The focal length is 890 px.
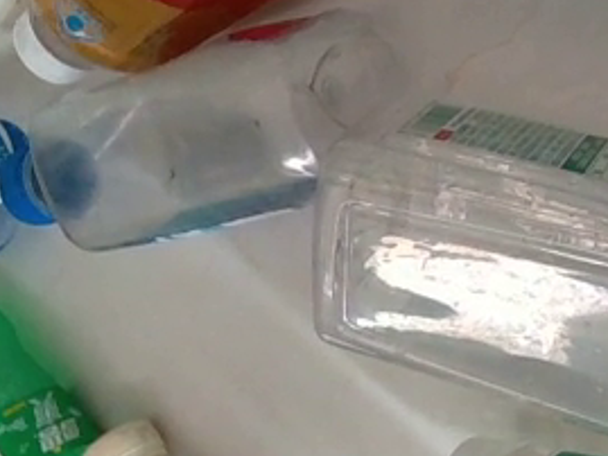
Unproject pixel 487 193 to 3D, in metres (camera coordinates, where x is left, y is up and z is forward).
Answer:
(-0.039, 0.007, 0.186)

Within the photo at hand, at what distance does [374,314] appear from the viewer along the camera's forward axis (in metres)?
0.207

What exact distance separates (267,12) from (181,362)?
0.153 metres

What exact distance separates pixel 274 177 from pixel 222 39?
45 millimetres

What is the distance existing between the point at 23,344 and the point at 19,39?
0.178 metres

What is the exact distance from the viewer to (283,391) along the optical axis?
13.00 inches

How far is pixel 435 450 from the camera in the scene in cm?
29.5

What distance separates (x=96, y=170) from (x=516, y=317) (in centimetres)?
14.6

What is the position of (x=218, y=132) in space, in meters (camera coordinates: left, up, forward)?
(0.023, 0.026, 0.240)

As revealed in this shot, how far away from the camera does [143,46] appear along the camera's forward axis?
26.4cm

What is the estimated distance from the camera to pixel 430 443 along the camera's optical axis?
0.295 metres

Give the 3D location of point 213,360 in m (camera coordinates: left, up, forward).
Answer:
(0.035, -0.051, 0.349)

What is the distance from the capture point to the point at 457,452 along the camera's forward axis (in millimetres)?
253

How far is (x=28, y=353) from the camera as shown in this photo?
1.404 ft

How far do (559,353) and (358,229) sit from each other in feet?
0.167

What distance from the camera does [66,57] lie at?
294mm

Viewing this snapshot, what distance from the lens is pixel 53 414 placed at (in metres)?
0.386
